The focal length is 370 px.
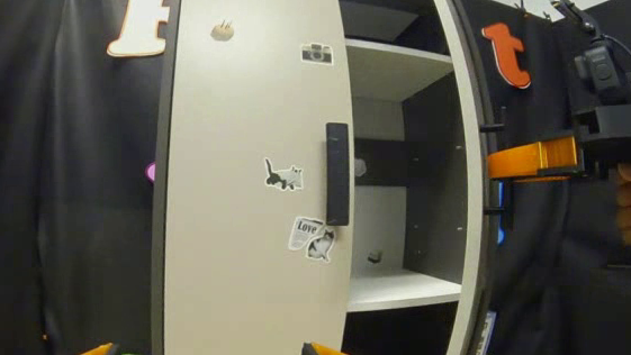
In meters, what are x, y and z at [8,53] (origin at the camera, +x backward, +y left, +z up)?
(-0.519, 0.628, 0.327)

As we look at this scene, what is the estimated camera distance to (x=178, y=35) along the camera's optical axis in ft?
1.444

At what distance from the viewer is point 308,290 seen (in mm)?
458

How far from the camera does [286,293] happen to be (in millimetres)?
449

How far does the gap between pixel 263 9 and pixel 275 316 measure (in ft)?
1.619

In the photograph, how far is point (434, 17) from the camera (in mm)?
626

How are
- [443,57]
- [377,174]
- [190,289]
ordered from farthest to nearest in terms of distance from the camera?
[377,174] → [443,57] → [190,289]

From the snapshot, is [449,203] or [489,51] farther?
[489,51]

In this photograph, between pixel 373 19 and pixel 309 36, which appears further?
pixel 373 19

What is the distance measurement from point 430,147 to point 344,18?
0.343 m

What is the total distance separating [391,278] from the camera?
0.697 metres

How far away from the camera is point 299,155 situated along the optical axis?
46.3 cm

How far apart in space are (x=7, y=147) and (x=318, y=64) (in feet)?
2.182

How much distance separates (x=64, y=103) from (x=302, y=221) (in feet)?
2.406

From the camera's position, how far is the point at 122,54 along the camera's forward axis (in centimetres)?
77.9

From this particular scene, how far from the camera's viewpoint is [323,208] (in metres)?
0.466

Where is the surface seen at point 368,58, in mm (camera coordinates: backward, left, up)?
(-576, -99, 223)

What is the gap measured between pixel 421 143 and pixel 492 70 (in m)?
0.539

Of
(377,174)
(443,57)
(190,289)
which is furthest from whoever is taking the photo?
(377,174)

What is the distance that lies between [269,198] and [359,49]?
0.996ft

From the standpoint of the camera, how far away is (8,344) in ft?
1.623

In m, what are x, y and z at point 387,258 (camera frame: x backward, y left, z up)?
(-0.819, -0.177, -0.210)

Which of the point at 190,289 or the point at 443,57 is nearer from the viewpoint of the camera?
the point at 190,289
